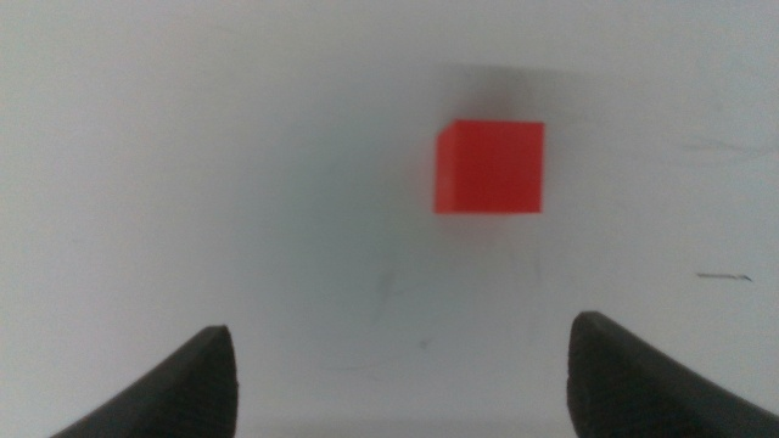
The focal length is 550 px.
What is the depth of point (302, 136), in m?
0.32
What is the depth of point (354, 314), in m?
0.32
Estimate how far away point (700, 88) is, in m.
0.35
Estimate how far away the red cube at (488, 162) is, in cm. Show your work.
True size ≈ 4.6 cm
Edges: (487, 213), (490, 121)
Apparent size = √((490 − 487)² + (213 − 121)²) = 92 px
Depth = focal length × true size / apparent size = 550 × 4.6 / 92 = 27.5 cm
